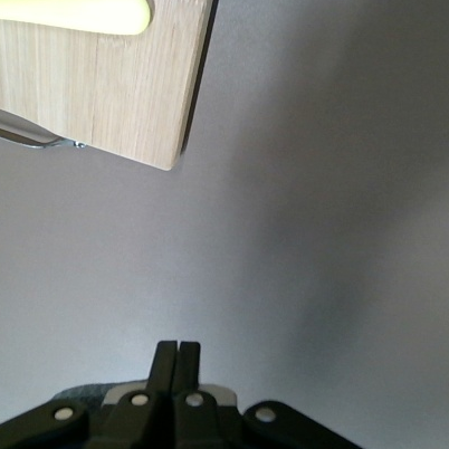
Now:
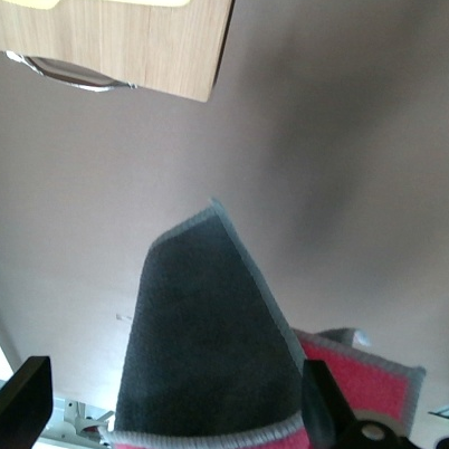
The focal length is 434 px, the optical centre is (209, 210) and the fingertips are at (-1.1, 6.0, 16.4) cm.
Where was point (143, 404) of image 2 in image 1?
out of view
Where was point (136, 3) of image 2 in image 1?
[79, 30]
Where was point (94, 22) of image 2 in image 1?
[29, 56]
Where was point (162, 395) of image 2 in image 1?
out of view
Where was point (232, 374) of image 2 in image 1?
out of view
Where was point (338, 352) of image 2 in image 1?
out of view
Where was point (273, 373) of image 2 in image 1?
out of view
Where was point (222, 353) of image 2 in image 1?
out of view
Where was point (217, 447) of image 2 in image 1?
out of view
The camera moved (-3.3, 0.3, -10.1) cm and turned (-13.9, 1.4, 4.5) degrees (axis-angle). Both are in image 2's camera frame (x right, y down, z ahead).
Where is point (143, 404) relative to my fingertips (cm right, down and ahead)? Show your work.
Same point in image 1: out of view, so can't triangulate
Estimated depth: about 20.7 cm
Right of the camera = (x - centre x) * depth / focal length = (143 - 209) * 20.7 / 434 = -3.1 cm
Down from the camera = (y - centre y) * depth / focal length = (404 - 210) * 20.7 / 434 = 9.3 cm
From the fingertips = (right, down, depth) - fingertips = (-3.1, 9.3, 20.7) - (-1.1, 6.0, 16.4) = (-2.0, 3.3, 4.3) cm
Between the fingers? no
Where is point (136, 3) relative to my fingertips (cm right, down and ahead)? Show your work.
Same point in image 1: (79, 30)
Lens distortion: small
With the camera's turn undone = (79, 30) rotated by (13.9, -1.4, -4.5) degrees = (27, -99)
Parallax in x = 27 - 136 = -109 px
Pixels from centre = 27 - 209 = -182 px
Depth = (focal length * move right - pixels from centre * move ahead) / parallax = (434 * (-3.3) - (-182) * (-10.1)) / (-109) = (-1432.2 - 1838.2) / (-109) = -3270.4 / (-109) = 30.0 cm
Right of the camera = (x - centre x) * depth / focal length = (136 - 209) * 30.0 / 434 = -5.0 cm
Down from the camera = (y - centre y) * depth / focal length = (3 - 210) * 30.0 / 434 = -14.3 cm
From the fingertips = (right, down, depth) - fingertips = (-5.0, -14.3, 30.0) - (-1.1, 6.0, 16.4) = (-3.9, -20.3, 13.6) cm
Between the fingers? no
